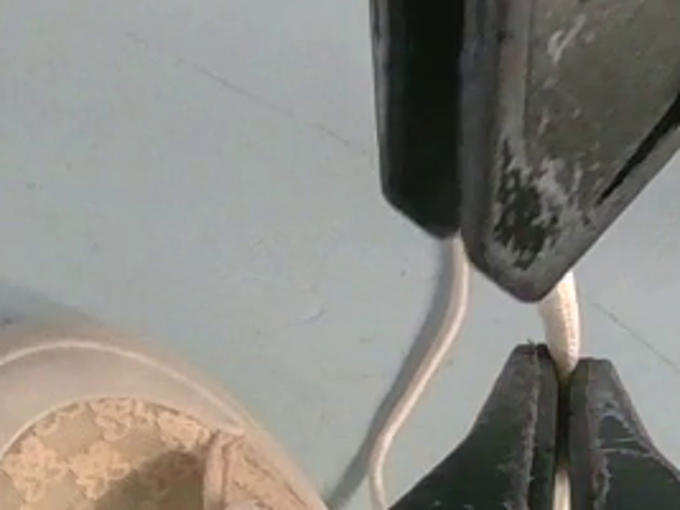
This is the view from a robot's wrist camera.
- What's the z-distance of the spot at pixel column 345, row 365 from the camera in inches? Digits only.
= 15.7
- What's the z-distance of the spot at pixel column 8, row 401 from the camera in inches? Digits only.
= 12.6
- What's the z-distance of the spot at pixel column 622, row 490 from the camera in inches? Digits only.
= 3.6
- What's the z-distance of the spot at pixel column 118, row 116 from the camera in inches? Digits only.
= 15.9
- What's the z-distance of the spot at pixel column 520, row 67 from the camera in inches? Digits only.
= 4.3
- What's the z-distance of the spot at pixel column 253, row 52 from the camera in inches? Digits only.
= 16.7
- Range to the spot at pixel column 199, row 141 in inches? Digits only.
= 16.1
